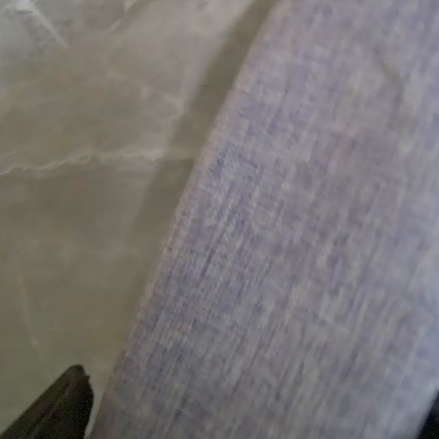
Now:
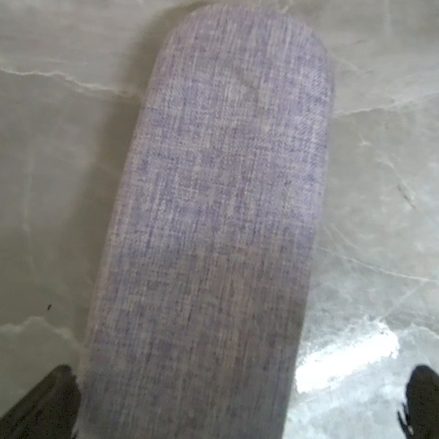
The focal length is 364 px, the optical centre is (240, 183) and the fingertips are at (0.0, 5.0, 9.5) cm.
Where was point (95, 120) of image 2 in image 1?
[63, 201]
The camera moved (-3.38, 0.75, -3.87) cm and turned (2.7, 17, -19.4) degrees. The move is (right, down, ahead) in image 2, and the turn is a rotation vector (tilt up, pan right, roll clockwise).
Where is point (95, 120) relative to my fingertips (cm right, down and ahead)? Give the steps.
In image 1: (63, 201)
Lens distortion: small
Corrected for the turn = (63, 201) rotated by (-2.7, -17, 19.4) degrees = (-94, 130)
Parallax in x = -94 - 95 = -189 px
Pixels from centre = -94 - 240 = -334 px
Depth = (focal length * move right - pixels from centre * move ahead) / parallax = (364 * (-3.38) - (-334) * (-3.87)) / (-189) = (-1230.32 - 1292.58) / (-189) = -2522.9 / (-189) = 13.3 cm
Right of the camera ≈ -5.3 cm
Down from the camera ≈ -2.1 cm
Offset = (right, down, depth) - fingertips = (-5.3, -2.1, 13.3) - (0.0, 5.0, 9.5) = (-5.3, -7.1, 3.8) cm
Is that point where the fingertips would close? no
